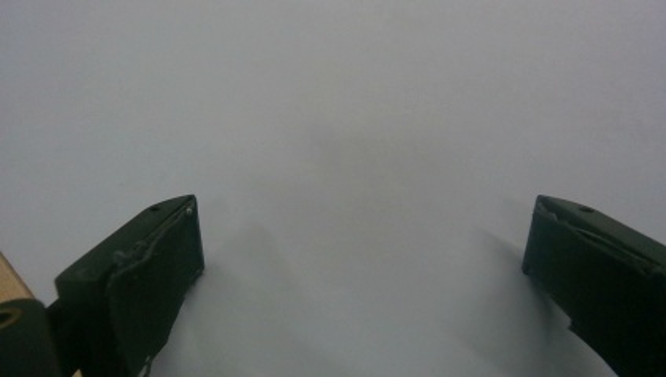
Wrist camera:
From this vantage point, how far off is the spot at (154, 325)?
Approx. 66 millimeters
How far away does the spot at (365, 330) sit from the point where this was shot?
Approx. 89 millimeters
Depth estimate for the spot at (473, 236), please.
Approx. 105 millimeters
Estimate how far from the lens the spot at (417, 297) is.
Approx. 94 millimeters
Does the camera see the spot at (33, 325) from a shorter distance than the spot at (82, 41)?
Yep
